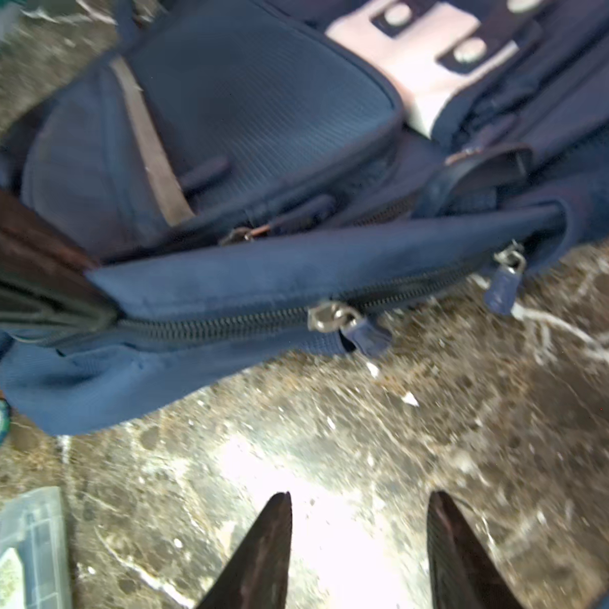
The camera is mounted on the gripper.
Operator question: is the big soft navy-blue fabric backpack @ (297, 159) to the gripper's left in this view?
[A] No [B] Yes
B
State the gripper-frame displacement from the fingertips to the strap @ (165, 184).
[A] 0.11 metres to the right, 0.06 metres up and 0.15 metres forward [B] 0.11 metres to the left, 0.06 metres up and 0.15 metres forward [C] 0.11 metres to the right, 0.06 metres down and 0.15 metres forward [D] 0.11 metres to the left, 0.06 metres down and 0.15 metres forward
B
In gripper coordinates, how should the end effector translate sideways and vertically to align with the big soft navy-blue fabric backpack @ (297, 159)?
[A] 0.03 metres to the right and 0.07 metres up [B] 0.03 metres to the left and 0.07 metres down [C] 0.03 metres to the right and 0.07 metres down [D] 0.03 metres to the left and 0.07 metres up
D
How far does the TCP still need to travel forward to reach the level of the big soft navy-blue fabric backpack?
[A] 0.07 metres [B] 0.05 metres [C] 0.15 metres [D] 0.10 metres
C
